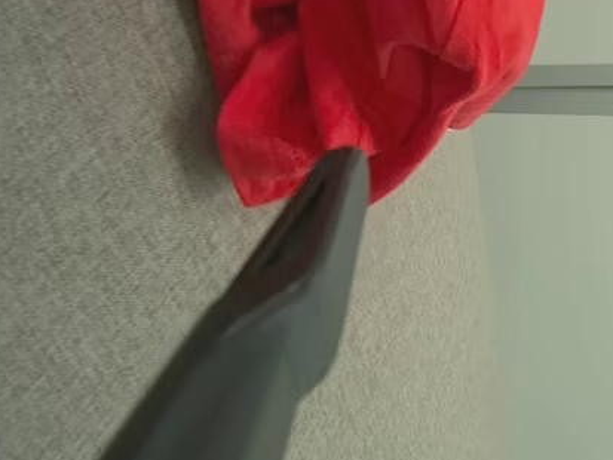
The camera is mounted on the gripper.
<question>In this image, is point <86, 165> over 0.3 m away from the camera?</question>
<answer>No</answer>
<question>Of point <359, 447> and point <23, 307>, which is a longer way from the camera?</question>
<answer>Point <359, 447> is deeper.</answer>
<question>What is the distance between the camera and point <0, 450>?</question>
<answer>The depth is 0.137 m.</answer>
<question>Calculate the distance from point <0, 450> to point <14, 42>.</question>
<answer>Somewhere around 0.067 m.</answer>
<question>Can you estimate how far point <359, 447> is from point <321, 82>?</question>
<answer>That's roughly 0.147 m.</answer>
